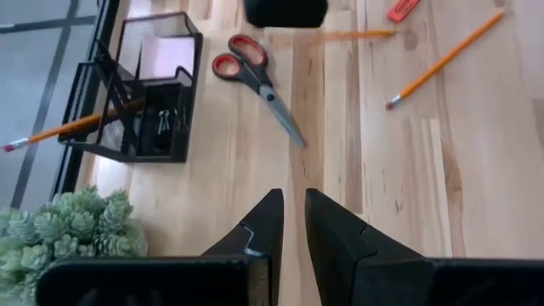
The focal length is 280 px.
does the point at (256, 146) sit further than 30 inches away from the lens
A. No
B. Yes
A. No
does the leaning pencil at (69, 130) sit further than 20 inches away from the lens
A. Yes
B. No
B. No
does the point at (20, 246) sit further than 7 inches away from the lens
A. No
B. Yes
B. Yes
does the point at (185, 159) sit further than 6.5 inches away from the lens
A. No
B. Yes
B. Yes
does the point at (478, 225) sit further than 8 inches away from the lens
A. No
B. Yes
B. Yes
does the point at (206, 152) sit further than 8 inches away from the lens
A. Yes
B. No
A. Yes
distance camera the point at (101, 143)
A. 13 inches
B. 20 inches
A. 13 inches
